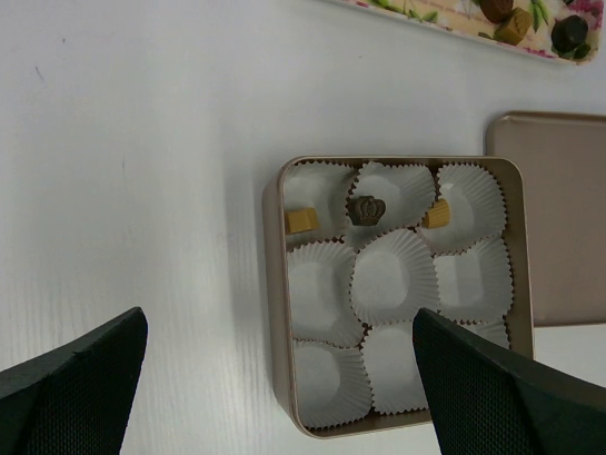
If the white paper cup at pixel (395, 284) is to end up where the lid at pixel (580, 161) is now, must it go right or left in the camera view? right
Rotate this image 180 degrees: would the white paper cup at pixel (395, 284) then appear higher than the lid at pixel (580, 161)? yes
If y counts upward from the bottom of the image, does min(y of the white paper cup at pixel (395, 284), y of the lid at pixel (580, 161)) equal the y of the white paper cup at pixel (395, 284)? yes
If the white paper cup at pixel (395, 284) tows the lid at pixel (580, 161) behind it, which way is the pair heading in the image, left or right? left
Suppose the image is cut in two down the middle and only the left piece is saved. Is the part of the flowered tray at pixel (459, 17) in the saved piece? no
